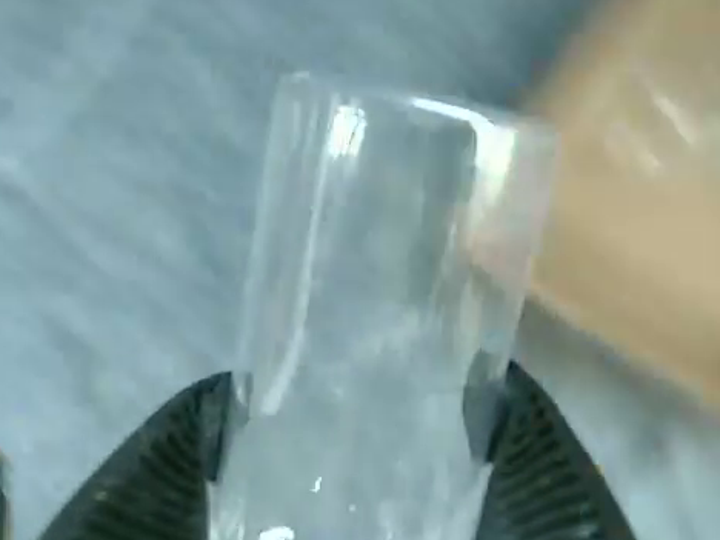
* **the surface at (73, 48) depth estimate (millimetres):** 224
* **estimated 3D distance, the surface at (45, 322) to the surface at (73, 48) (millimetres):** 94
* **the surface at (636, 362) distance to camera (millimetres):** 241
* **viewer distance to the surface at (550, 97) (millimetres):** 219
* **the surface at (185, 259) camera distance (millimetres):** 239
* **the surface at (693, 53) distance to camera (millimetres):** 213
